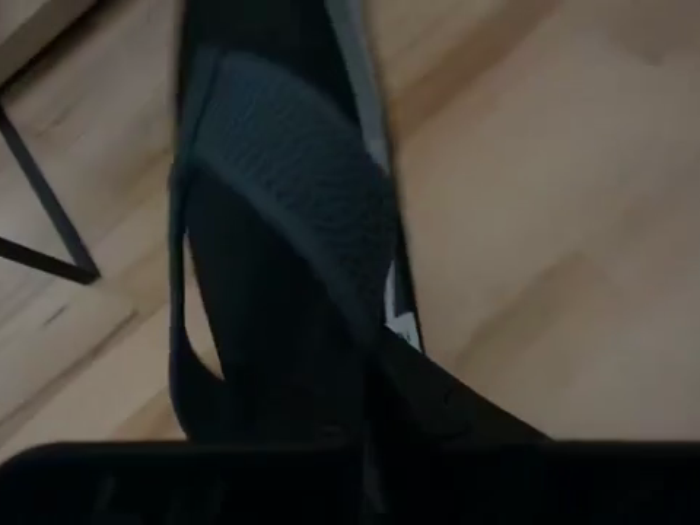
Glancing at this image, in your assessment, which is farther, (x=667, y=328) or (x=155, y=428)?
(x=155, y=428)

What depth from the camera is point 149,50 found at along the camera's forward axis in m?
0.350

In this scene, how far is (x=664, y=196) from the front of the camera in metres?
0.254

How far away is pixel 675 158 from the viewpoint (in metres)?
0.258

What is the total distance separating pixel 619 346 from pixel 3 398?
14.43 inches

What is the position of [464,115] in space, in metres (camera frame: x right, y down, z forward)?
(0.068, -0.087, 0.287)

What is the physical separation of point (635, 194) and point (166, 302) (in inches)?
10.75

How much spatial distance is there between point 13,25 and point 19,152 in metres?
0.212

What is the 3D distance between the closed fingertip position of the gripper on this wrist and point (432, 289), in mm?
158

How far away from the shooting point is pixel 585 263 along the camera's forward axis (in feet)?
0.827

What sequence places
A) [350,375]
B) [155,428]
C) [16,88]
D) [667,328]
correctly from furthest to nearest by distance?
[16,88] > [155,428] > [667,328] > [350,375]

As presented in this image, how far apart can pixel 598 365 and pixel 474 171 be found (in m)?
0.121

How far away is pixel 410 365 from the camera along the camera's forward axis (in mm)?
82

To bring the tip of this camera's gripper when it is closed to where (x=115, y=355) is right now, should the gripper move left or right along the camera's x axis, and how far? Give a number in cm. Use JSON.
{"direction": "left", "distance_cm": 15.0}

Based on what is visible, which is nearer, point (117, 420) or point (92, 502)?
point (92, 502)

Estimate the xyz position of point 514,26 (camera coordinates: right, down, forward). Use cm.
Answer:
(10.1, -14.5, 29.8)

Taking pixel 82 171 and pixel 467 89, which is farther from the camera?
pixel 82 171

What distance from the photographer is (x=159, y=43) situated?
1.149 feet

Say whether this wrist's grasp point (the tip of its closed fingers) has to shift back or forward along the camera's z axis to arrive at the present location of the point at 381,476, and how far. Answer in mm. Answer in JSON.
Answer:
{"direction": "back", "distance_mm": 25}

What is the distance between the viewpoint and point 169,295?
0.290m

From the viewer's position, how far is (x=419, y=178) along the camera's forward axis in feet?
0.923

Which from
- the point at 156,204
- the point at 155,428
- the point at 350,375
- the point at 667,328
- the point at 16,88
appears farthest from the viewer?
the point at 16,88

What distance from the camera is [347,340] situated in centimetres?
9.4

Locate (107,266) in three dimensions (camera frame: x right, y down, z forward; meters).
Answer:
(-0.163, 0.002, 0.305)

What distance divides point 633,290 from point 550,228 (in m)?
0.050

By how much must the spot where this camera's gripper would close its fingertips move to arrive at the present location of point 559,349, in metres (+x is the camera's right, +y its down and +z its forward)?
(0.102, 0.023, 0.133)

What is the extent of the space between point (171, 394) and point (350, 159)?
0.196m
